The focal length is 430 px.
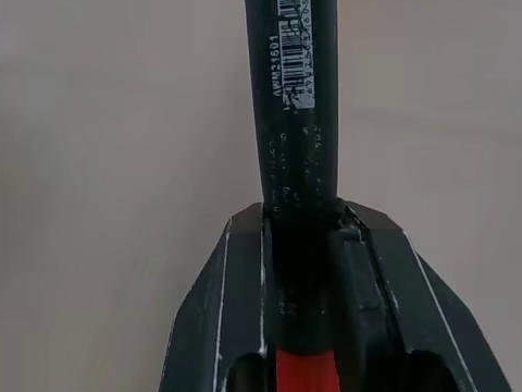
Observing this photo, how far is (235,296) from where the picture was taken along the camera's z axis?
0.064 m

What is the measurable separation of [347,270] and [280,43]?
0.040 m

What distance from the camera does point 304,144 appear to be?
79 millimetres

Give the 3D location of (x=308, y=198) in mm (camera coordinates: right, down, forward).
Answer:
(9, 0, 83)

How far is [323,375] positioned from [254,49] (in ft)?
0.227

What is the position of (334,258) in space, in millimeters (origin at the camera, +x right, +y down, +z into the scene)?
(12, 11, 73)

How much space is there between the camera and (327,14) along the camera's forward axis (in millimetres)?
75

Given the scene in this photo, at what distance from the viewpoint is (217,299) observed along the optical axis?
0.064 m

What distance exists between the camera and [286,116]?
7.8 cm

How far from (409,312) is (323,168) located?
31 millimetres

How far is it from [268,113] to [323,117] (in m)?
0.010

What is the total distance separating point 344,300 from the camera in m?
0.065

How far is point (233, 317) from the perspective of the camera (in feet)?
0.202

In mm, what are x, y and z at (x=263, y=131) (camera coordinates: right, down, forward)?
(1, -12, 82)

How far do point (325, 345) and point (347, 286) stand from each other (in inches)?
1.20

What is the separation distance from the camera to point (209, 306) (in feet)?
0.209

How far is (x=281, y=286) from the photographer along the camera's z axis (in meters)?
0.088
